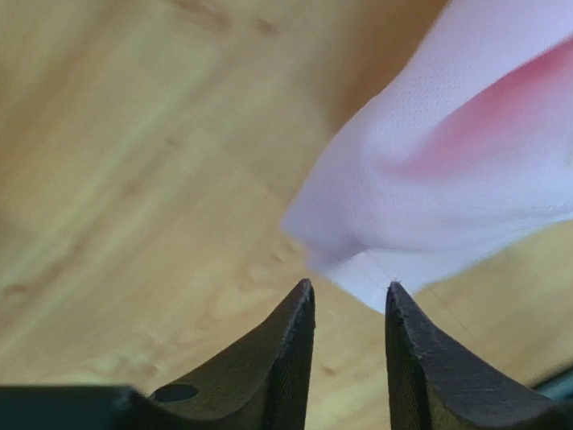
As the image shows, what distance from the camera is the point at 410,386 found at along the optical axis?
86 millimetres

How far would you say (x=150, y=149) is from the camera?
0.279m

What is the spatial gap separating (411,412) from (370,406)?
275 mm

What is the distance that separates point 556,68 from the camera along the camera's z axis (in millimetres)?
158

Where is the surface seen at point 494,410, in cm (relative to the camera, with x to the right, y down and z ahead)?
(2.6, 2.4, 6.1)

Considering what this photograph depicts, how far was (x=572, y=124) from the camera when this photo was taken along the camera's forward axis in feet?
0.490

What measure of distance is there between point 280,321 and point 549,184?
9.4 cm

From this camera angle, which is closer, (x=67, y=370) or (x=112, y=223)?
(x=112, y=223)

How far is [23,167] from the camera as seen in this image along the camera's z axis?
297 millimetres

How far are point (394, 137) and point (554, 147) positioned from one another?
51 millimetres

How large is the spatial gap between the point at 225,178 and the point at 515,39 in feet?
0.547

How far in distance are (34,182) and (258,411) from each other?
274 millimetres

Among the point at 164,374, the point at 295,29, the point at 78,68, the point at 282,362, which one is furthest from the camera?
the point at 164,374

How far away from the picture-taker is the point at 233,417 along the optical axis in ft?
0.171

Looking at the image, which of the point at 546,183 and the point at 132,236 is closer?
the point at 546,183

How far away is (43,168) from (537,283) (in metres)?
0.276

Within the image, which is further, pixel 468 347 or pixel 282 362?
pixel 468 347

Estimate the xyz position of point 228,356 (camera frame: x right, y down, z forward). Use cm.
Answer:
(-1.0, 2.5, 9.2)

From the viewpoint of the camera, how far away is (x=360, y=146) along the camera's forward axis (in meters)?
0.139

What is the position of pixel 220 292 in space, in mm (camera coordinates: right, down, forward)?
(-38, 46, 316)

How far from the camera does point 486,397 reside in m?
0.068

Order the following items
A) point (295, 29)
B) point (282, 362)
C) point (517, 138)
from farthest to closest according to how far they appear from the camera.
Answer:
point (295, 29) > point (517, 138) > point (282, 362)

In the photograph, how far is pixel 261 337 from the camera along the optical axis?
0.101 meters
